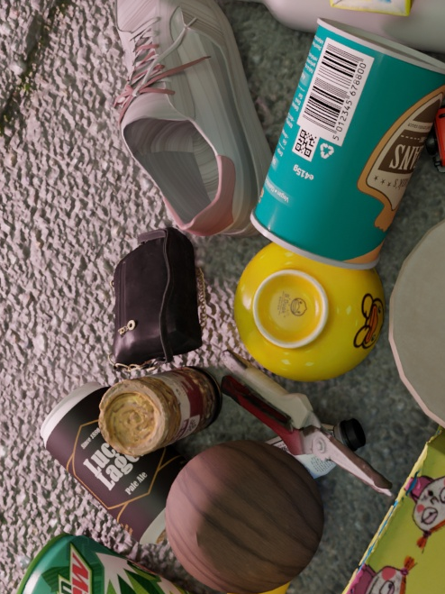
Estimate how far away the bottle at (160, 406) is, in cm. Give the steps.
Edge pixels: (100, 431), (218, 384)
True size ≈ 9.8 cm
Apparent size = sqrt((218 - 100)^2 + (431 - 384)^2) = 127 px
Focal length ≈ 830 px
Distance = focal length * true size / apparent size = 830 * 9.8 / 127 = 64.0 cm
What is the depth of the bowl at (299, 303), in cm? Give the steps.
Edge pixels: (233, 311), (385, 311)
True size ≈ 11.5 cm
Apparent size = 385 - 233 = 152 px
Distance = focal length * true size / apparent size = 830 * 11.5 / 152 = 62.8 cm
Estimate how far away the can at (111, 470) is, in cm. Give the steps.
Edge pixels: (46, 415), (165, 537)
True size ≈ 13.7 cm
Apparent size = sqrt((165 - 46)^2 + (537 - 415)^2) = 170 px
Distance = focal length * true size / apparent size = 830 * 13.7 / 170 = 66.9 cm
